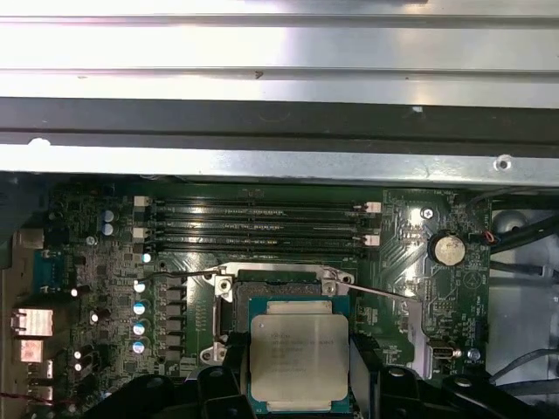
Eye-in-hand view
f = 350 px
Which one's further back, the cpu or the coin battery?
coin battery
